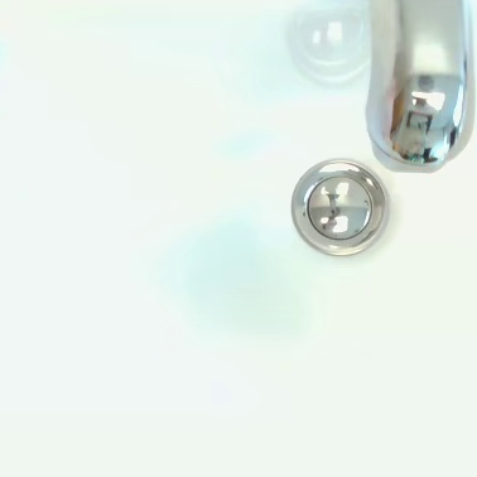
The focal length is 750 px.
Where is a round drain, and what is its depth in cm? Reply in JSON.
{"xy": [338, 198], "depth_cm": 44.7}
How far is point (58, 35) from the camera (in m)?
0.473
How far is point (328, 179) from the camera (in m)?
0.450
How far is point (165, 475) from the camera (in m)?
0.452
